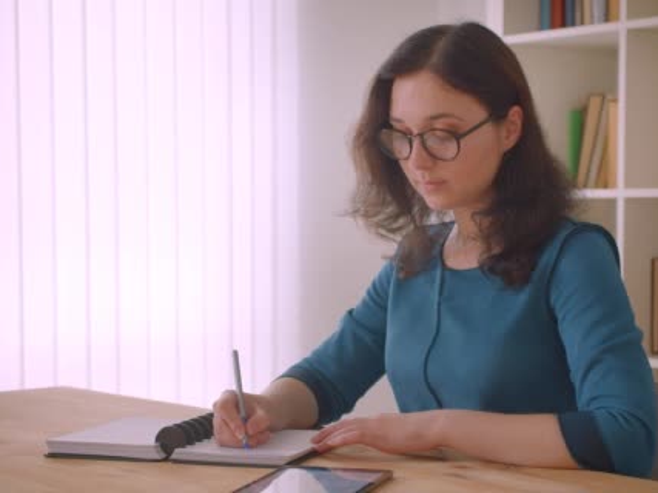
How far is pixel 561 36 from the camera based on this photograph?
3.05 meters

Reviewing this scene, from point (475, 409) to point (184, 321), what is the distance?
1.82 m

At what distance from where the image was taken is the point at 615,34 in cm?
297

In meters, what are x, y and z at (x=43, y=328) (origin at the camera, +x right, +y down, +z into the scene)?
(-0.77, 0.22, 3.06)

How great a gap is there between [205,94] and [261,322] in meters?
0.76

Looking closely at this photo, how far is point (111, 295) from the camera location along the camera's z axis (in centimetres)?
320

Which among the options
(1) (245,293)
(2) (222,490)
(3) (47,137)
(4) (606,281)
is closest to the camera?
(2) (222,490)

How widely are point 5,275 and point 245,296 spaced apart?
33.6 inches

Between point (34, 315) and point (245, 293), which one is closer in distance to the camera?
point (34, 315)

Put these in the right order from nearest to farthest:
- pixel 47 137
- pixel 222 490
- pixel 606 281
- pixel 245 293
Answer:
pixel 222 490, pixel 606 281, pixel 47 137, pixel 245 293

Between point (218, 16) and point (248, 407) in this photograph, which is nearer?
point (248, 407)

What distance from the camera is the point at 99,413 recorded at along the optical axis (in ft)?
6.00

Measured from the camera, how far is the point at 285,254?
12.2 feet

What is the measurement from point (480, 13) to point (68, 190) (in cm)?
155

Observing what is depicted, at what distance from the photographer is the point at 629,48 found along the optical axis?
2.90 m

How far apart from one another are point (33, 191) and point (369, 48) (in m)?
1.34

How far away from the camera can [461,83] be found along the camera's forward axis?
5.51 feet

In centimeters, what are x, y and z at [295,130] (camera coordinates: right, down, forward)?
(-11, -38, 371)

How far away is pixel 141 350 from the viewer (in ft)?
10.8

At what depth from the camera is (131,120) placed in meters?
3.23

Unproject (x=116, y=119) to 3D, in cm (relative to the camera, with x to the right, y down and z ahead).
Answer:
(-60, -36, 319)

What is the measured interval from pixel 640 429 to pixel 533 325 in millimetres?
273

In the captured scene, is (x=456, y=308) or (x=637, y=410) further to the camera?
(x=456, y=308)
